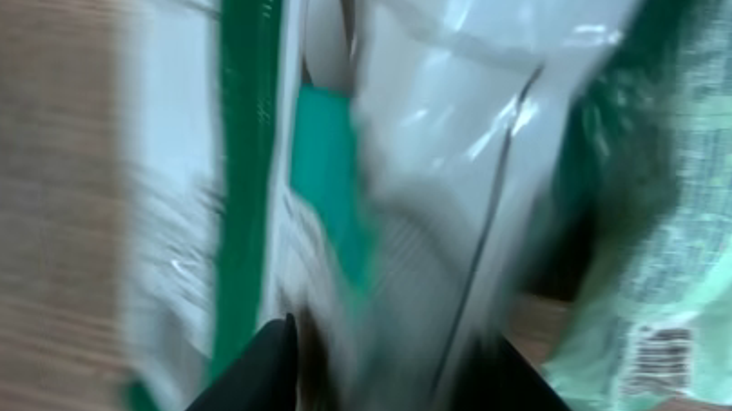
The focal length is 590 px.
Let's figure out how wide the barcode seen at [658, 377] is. Roughly 0.5 inches.
